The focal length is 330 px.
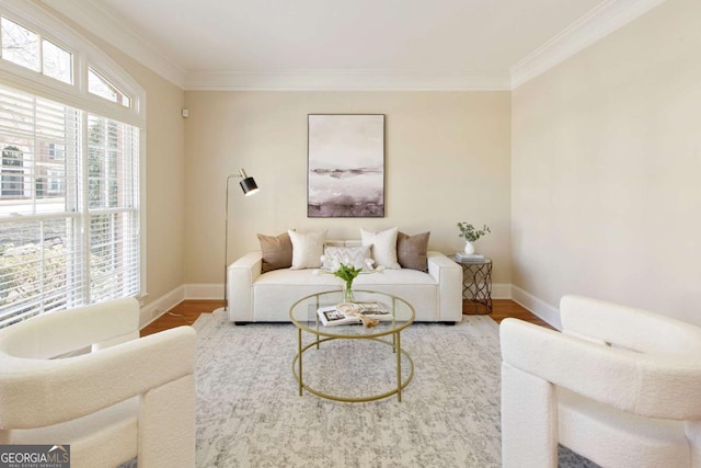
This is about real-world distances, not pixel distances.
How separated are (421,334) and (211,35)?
3.42 meters

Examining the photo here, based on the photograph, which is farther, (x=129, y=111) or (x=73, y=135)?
(x=129, y=111)

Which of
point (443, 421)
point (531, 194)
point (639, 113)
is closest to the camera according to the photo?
point (443, 421)

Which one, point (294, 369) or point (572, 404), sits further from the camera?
point (294, 369)

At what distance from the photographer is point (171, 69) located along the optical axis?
147 inches

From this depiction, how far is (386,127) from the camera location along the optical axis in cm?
418

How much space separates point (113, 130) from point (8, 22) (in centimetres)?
97

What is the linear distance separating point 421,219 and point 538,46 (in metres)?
2.17

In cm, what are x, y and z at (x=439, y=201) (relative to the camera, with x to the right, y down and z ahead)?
(114, -42, 423)

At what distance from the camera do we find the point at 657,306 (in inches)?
90.7

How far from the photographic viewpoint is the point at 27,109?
211 centimetres

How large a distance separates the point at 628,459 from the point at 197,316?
3642 millimetres

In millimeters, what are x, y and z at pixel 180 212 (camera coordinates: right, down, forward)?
(-2103, -270, 4105)

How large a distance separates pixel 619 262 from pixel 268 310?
3.07m

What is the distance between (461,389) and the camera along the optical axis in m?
2.24

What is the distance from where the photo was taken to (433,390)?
222 cm

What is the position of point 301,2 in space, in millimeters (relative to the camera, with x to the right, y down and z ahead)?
(-377, -1787, 2570)

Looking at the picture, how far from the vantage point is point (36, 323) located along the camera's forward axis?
144 cm

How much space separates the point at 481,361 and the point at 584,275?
1289mm

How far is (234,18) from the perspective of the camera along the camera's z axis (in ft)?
9.14

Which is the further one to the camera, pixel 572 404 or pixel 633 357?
pixel 572 404

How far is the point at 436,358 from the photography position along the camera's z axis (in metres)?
2.67

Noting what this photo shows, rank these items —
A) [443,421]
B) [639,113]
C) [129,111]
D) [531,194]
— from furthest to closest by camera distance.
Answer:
[531,194] > [129,111] > [639,113] > [443,421]
